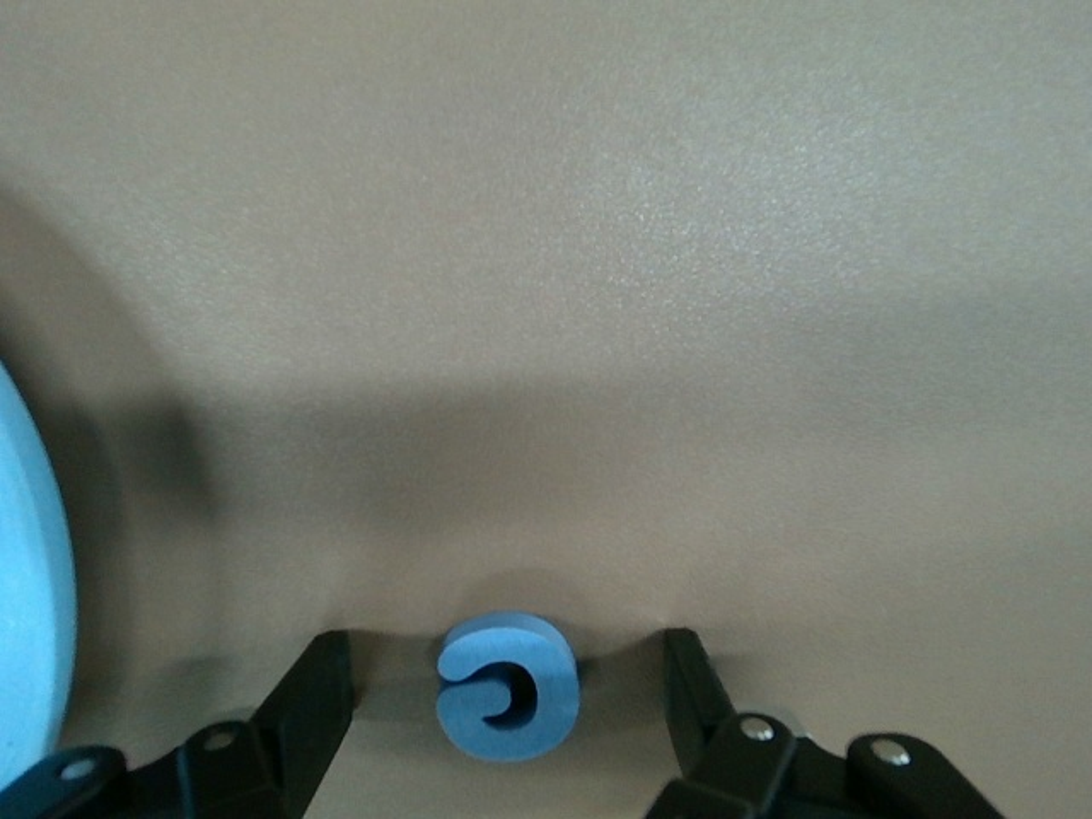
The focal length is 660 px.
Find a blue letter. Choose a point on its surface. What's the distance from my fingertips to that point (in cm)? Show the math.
Where the fingertips would meet: at (506, 652), depth ≈ 16.4 cm
Blue letter: at (507, 686), depth ≈ 14.3 cm
Forward = object depth − fingertip depth = 14.3 − 16.4 = -2.1 cm
Right of the fingertips ≈ 0.2 cm
Down from the fingertips ≈ 0.0 cm
Straight-line distance = √(forward² + right² + down²) = √((-2.1)² + 0.2² + 0.0²) = 2.1 cm
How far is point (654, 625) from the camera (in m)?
0.146
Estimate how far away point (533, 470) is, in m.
0.142
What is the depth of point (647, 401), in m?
0.140
